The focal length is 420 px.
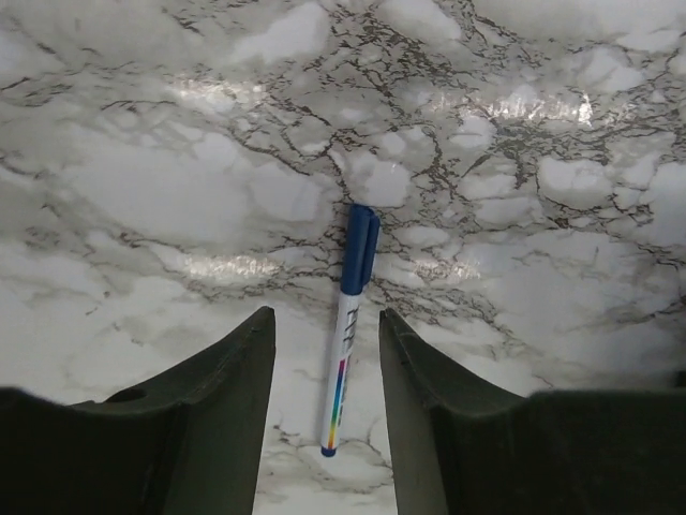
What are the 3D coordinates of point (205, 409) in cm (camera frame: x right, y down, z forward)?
(-2.3, 2.4, 6.9)

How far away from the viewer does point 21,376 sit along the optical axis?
0.209m

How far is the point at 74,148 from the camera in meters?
0.174

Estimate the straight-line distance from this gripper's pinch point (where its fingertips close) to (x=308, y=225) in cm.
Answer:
5.9

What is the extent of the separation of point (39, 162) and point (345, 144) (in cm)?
13.0

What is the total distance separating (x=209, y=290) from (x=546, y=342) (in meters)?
0.180

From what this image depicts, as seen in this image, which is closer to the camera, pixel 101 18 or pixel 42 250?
pixel 101 18

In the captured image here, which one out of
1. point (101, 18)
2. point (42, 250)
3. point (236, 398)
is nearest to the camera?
point (236, 398)

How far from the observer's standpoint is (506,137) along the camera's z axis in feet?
0.616

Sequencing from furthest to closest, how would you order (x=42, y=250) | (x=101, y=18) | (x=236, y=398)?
(x=42, y=250)
(x=101, y=18)
(x=236, y=398)

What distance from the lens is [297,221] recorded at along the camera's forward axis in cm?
19.3

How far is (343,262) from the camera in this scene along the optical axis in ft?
0.647

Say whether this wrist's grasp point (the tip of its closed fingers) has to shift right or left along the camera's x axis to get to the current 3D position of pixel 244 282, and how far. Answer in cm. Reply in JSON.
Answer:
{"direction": "left", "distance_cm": 4.2}

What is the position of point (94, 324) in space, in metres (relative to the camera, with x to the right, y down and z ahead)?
(-0.122, 0.030, 0.203)

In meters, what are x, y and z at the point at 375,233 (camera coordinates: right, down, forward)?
(0.014, -0.013, 0.192)

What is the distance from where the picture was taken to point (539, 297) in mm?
218

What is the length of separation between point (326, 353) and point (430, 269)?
0.069 meters

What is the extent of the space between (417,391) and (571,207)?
164 millimetres

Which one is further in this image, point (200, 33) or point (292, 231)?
point (292, 231)

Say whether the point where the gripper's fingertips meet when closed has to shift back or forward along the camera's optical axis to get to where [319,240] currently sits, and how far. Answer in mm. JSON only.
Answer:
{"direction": "forward", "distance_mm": 48}

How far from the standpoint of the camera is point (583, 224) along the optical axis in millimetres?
206

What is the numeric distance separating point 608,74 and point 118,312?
25.0cm

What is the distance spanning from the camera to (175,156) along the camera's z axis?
0.587ft

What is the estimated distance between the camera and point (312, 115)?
0.178 m

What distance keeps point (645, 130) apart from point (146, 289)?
0.245 meters

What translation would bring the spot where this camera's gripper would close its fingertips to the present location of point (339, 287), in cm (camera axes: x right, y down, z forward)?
(0.3, -0.7, 5.7)

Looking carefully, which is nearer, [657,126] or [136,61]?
[136,61]
